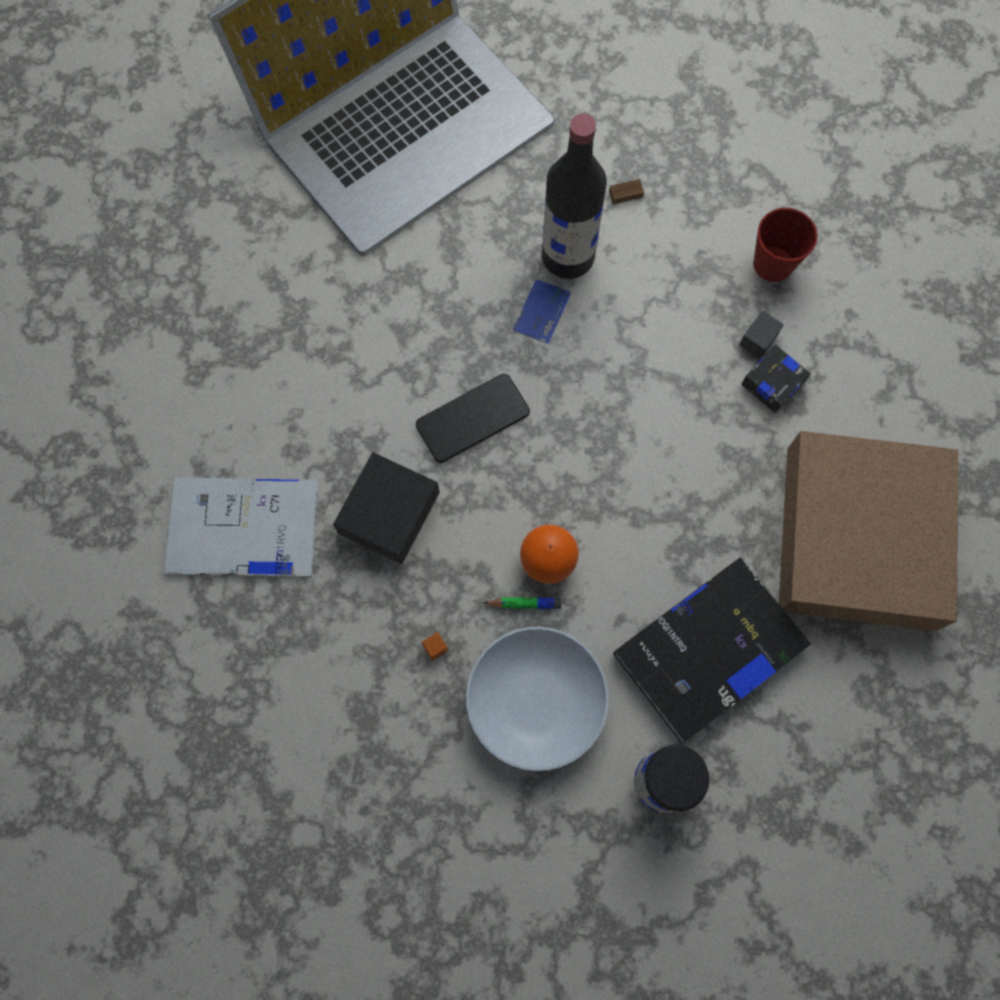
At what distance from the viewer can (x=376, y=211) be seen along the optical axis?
155.7 cm

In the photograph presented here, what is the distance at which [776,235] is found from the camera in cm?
152.5

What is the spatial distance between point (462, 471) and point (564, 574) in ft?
0.68

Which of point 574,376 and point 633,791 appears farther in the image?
point 574,376

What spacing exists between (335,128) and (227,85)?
18.7 centimetres

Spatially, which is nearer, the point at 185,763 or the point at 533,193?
the point at 185,763

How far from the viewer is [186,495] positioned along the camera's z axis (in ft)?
4.73

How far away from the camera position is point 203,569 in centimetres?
141.3

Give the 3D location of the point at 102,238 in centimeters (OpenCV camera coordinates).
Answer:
(-56.6, -37.2, 156.0)

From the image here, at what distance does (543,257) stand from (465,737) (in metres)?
0.66

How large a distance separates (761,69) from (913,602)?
2.730ft

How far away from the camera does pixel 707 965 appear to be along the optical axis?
4.219ft

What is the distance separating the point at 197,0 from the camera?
5.495 feet

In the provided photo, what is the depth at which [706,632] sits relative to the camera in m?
1.37

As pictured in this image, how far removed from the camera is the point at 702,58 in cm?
164.2

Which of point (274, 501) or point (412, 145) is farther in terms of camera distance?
point (412, 145)

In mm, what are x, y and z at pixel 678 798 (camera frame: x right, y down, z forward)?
(201, 336, 1233)
